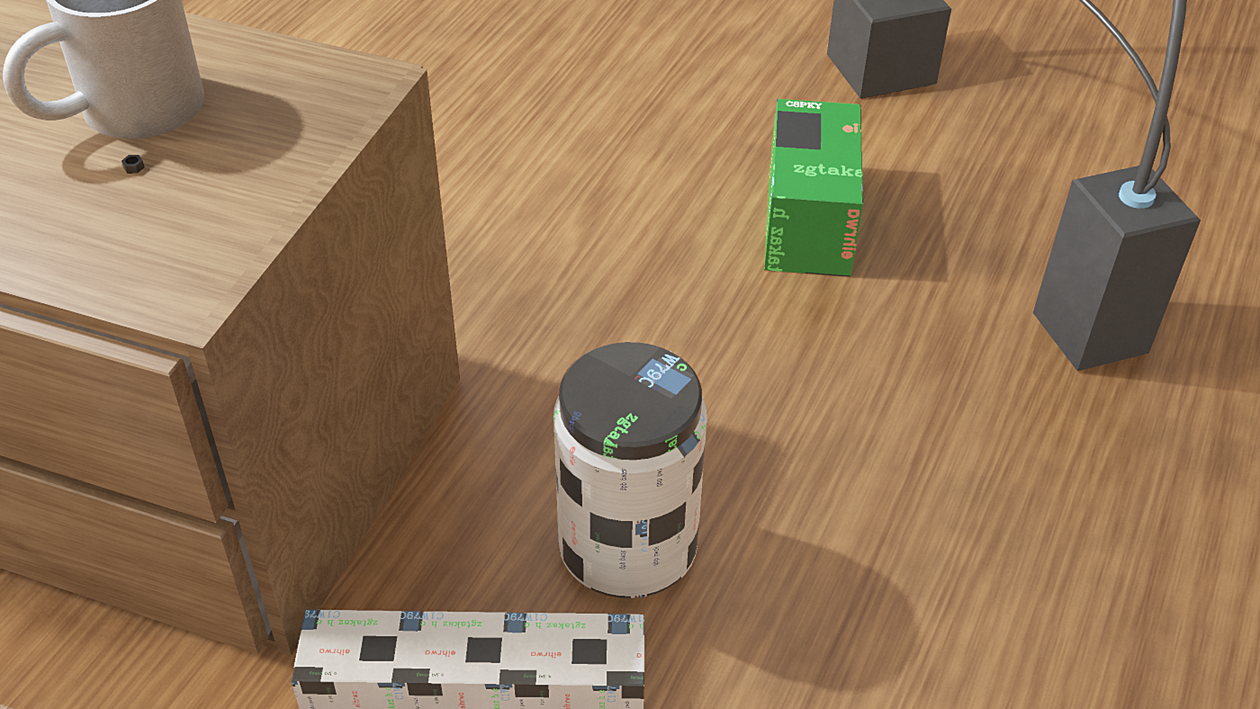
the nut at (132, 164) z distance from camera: 74.5 centimetres.
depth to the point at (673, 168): 117.2 centimetres.
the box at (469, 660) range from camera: 79.9 centimetres.
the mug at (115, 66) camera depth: 73.5 centimetres.
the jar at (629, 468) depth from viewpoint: 78.2 centimetres.
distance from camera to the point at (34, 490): 78.6 centimetres.
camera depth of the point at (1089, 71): 127.8 centimetres.
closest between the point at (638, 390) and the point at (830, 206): The point at (638, 390).
